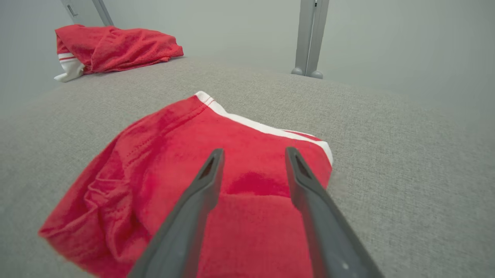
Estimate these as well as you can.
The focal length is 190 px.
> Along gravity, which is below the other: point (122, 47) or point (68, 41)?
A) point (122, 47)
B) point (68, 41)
A) point (122, 47)
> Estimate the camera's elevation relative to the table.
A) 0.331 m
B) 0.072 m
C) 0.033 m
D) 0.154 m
D) 0.154 m
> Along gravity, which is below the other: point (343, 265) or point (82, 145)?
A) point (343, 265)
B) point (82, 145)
B) point (82, 145)
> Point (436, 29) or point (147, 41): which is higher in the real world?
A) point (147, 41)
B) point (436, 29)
A) point (147, 41)
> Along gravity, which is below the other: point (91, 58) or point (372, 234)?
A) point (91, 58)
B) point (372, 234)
B) point (372, 234)
